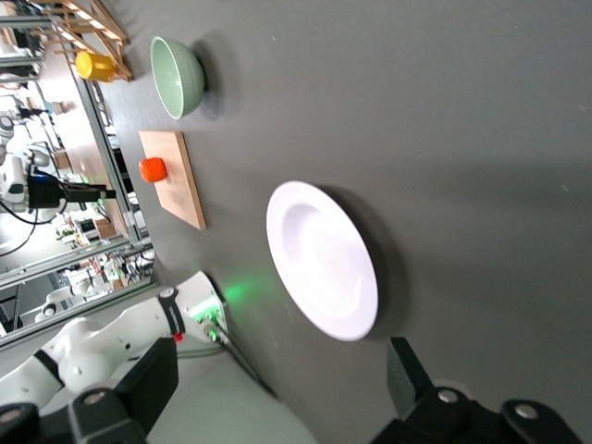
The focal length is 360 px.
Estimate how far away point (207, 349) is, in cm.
106.5
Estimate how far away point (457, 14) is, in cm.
26.1
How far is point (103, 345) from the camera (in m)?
0.82
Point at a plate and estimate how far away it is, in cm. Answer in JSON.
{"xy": [321, 258], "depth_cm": 50.1}
